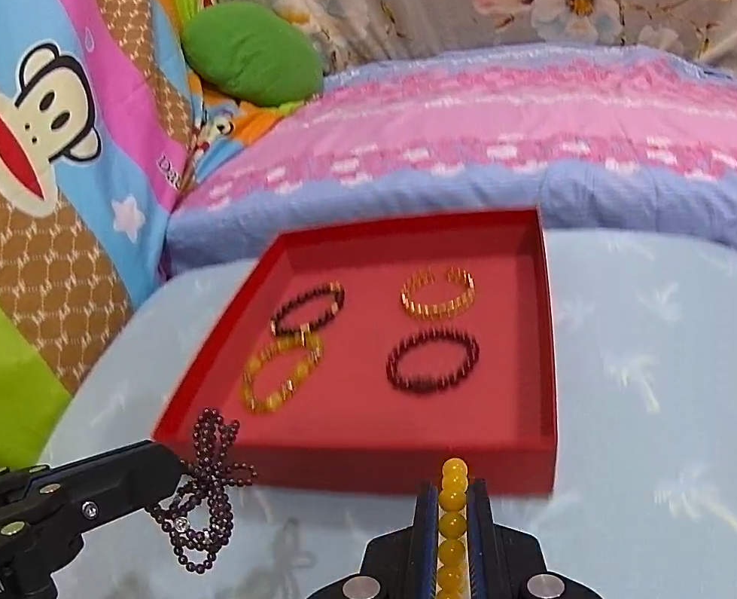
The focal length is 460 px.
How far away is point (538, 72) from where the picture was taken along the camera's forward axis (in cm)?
85.9

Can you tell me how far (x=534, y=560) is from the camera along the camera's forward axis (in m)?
0.077

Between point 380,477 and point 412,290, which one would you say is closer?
point 380,477

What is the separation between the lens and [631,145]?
1.603ft

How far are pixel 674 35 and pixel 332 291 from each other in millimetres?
1096

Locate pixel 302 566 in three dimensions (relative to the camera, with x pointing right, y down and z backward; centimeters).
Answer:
(-4.1, 14.0, -22.2)

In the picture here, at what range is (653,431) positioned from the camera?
224mm

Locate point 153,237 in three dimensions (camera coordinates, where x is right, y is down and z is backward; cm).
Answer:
(-29.1, -9.2, -58.0)

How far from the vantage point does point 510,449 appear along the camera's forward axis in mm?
192

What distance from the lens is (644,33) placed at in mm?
878

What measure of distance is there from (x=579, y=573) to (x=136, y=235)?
1.918 feet

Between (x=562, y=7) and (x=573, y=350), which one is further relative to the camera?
(x=562, y=7)

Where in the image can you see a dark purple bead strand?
(203,502)

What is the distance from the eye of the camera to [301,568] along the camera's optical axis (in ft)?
0.724

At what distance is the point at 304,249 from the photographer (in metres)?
0.445

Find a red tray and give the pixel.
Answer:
(546, 343)

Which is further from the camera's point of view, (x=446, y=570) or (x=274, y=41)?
(x=274, y=41)

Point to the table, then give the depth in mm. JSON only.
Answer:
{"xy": [715, 517], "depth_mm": 171}

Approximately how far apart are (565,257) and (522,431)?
19.0 cm

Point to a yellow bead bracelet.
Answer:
(452,554)

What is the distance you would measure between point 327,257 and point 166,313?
19.9 cm
